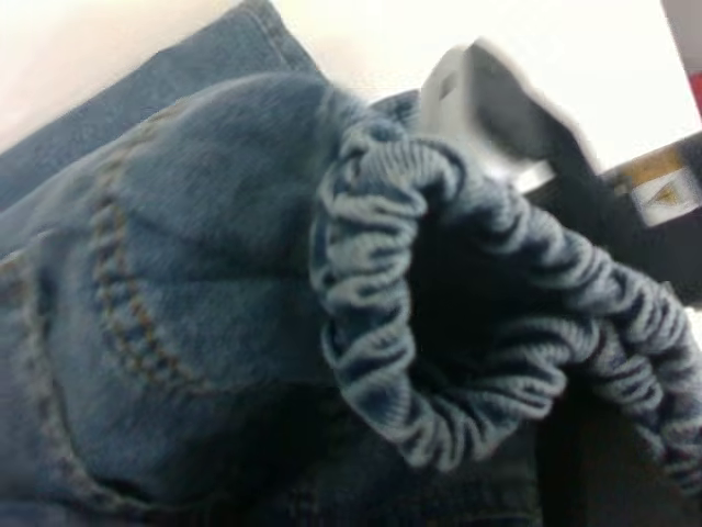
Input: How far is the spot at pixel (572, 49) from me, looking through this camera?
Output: 20.9 inches, roughly.
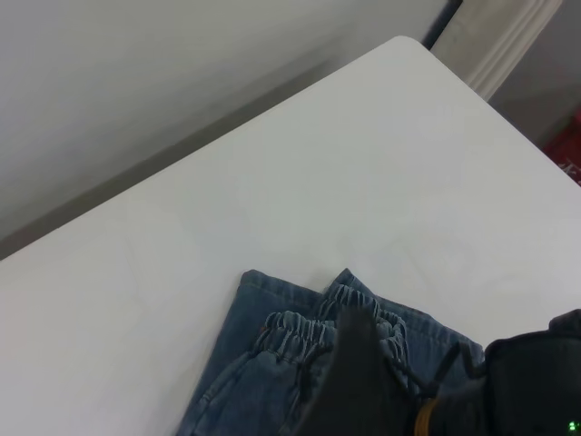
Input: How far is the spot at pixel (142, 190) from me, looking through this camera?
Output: 20.9 inches, roughly.
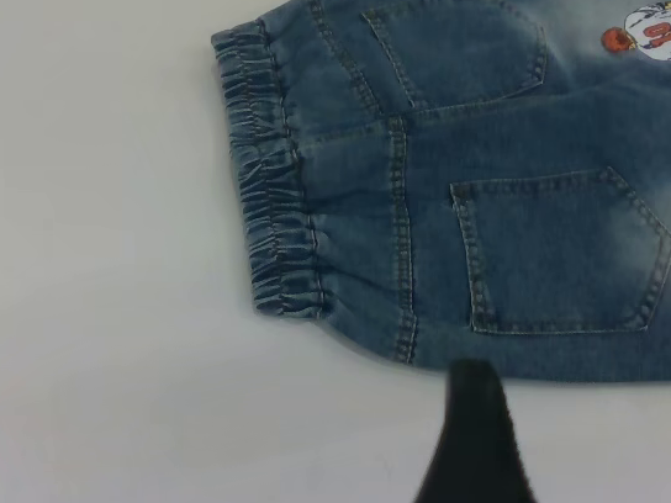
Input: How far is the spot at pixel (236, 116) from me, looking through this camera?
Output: 21.6 inches, roughly.
